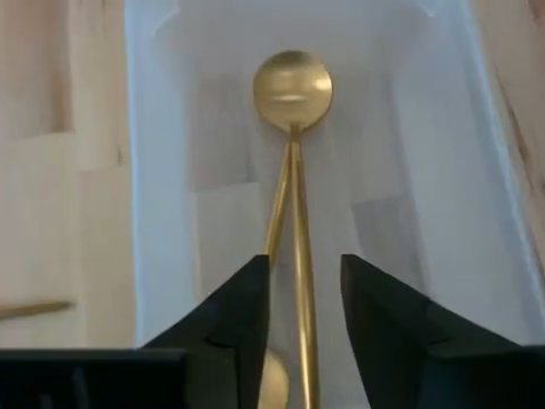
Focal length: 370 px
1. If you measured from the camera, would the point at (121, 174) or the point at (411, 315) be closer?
The point at (411, 315)
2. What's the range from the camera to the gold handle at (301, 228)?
Approx. 18.0cm
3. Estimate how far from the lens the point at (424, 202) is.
Approx. 18.5cm
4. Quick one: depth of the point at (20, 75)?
Approx. 20.1cm
